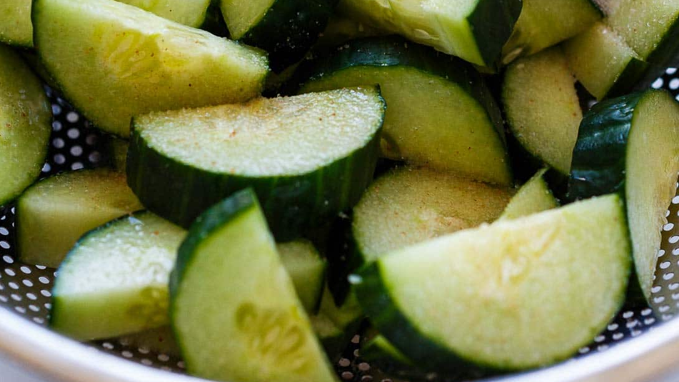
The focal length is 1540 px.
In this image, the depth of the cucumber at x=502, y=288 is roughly 255 mm.
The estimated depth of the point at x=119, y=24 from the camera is 294 mm.
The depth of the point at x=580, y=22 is 334 mm.
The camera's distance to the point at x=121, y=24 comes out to 294 mm.
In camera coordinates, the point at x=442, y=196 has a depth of 305 mm.
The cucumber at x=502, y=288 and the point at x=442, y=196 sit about 51 mm from each other.
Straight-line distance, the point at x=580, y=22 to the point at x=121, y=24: 103 mm.
